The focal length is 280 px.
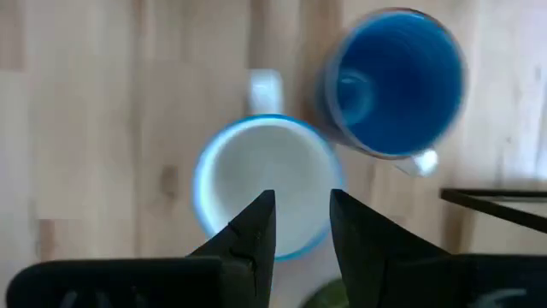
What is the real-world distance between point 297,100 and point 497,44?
21.2 centimetres

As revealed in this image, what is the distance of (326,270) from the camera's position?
278 millimetres

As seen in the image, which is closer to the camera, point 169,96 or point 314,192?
point 314,192

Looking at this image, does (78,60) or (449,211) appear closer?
(78,60)

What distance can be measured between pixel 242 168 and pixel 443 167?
0.221 m

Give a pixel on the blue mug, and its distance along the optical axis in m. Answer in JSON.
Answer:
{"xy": [393, 83], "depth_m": 0.227}

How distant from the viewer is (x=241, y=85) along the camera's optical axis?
0.249 meters

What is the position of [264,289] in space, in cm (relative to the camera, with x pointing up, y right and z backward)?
(-3.6, -0.4, -7.4)

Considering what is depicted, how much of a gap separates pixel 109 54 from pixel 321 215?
219mm

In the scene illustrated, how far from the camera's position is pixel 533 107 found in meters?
0.286

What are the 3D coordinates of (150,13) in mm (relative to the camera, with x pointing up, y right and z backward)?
(121, -109, -234)

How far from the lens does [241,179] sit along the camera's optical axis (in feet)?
0.563

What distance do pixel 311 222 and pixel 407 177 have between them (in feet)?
0.516

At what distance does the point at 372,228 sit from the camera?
0.073 metres

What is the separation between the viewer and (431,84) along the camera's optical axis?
18.5 centimetres

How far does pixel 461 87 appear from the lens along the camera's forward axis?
0.547 ft

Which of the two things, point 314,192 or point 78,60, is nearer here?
point 314,192

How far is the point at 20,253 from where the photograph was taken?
0.241 meters
